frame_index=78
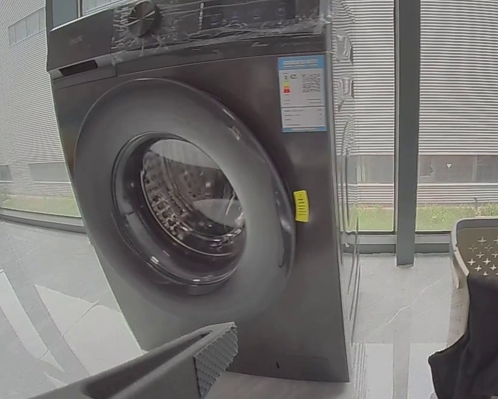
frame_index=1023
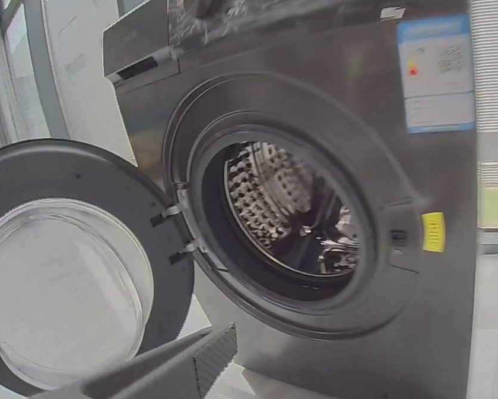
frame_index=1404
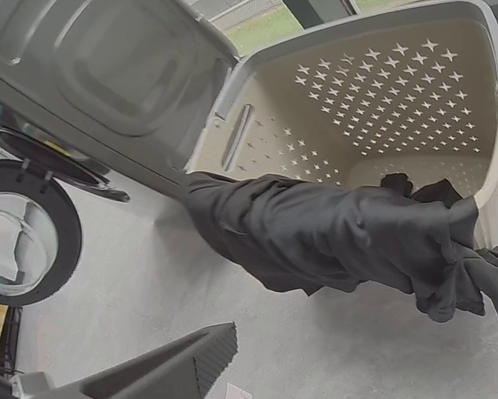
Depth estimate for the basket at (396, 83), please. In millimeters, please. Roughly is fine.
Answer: 388 millimetres
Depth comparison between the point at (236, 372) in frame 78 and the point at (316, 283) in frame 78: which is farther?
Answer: the point at (236, 372) in frame 78
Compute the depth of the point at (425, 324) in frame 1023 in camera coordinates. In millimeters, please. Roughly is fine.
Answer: 378 millimetres
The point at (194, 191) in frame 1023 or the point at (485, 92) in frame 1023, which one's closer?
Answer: the point at (194, 191) in frame 1023
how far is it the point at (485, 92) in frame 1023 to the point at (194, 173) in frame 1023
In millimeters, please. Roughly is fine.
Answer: 787 millimetres
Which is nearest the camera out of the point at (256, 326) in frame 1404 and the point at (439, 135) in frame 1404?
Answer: the point at (439, 135) in frame 1404
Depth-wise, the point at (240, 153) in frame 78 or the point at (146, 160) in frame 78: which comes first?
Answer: the point at (240, 153) in frame 78
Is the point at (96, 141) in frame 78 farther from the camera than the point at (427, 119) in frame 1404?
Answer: yes
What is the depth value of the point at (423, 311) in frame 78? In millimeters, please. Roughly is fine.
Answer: 793 millimetres
